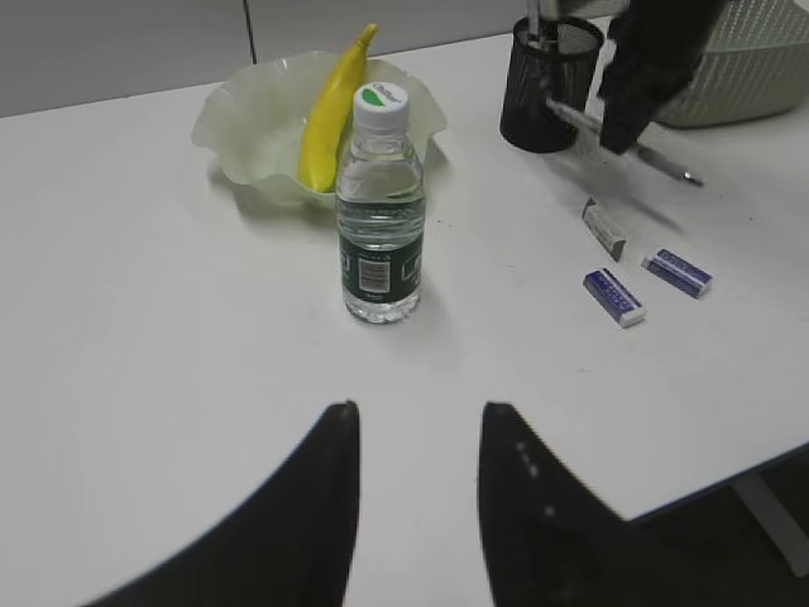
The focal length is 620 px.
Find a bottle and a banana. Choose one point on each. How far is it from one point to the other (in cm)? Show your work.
Bottle: at (381, 209), depth ~ 37.9 cm
Banana: at (331, 103), depth ~ 56.7 cm
Difference in the image plane ~ 12.8 cm
Depth difference = 56.7 - 37.9 = 18.8 cm
Distance = sqrt(difference in the image plane**2 + depth difference**2) = sqrt(12.8**2 + 18.8**2) = 22.7 cm
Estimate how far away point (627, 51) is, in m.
0.455
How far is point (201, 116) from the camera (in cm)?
54.5
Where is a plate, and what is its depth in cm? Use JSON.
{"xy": [247, 127], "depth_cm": 58.1}
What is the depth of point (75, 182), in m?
0.554
